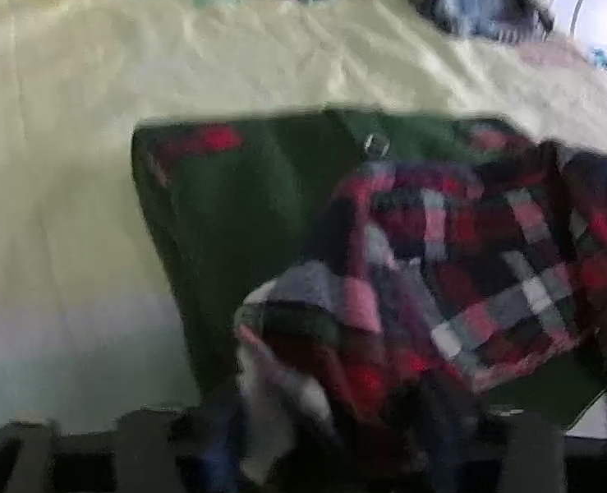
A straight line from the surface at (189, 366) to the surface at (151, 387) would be 17mm long.
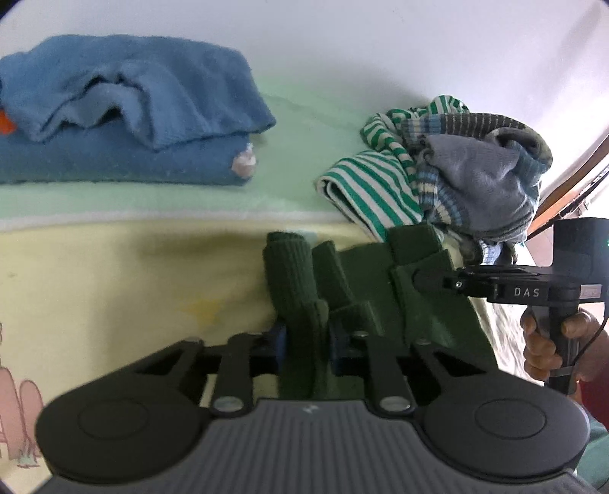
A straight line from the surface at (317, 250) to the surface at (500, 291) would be 141mm long.
